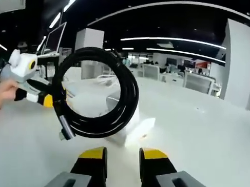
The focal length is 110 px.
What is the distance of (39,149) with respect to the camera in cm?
10.9

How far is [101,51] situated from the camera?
4.01 inches

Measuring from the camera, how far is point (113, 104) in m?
0.14

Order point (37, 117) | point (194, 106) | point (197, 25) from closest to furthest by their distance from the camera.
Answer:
point (37, 117), point (194, 106), point (197, 25)

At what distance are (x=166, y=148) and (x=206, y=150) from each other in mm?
92

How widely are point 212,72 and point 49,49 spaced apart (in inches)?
213.76

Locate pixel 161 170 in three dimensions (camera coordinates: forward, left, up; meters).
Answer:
(0.060, -0.026, -0.054)

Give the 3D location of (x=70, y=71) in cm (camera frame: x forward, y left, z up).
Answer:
(199.4, 110.2, 47.8)

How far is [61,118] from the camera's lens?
8.2 centimetres

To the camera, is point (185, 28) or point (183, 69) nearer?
point (185, 28)

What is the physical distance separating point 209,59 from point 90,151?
217.52 inches

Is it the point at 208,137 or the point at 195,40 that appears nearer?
the point at 208,137

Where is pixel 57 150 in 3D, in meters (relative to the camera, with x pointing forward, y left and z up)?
(0.122, 0.101, -0.083)

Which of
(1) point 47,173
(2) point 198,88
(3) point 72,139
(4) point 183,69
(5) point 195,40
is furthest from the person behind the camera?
(4) point 183,69

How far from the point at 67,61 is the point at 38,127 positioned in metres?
0.16

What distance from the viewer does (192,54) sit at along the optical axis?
162.43 inches

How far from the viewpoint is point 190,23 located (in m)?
2.41

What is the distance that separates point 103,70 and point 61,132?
3719 millimetres

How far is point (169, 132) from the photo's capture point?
203 mm

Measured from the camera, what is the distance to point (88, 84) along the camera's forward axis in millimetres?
584

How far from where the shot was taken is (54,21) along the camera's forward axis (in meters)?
2.91

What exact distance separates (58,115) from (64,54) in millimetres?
6072

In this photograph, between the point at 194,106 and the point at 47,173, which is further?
the point at 194,106
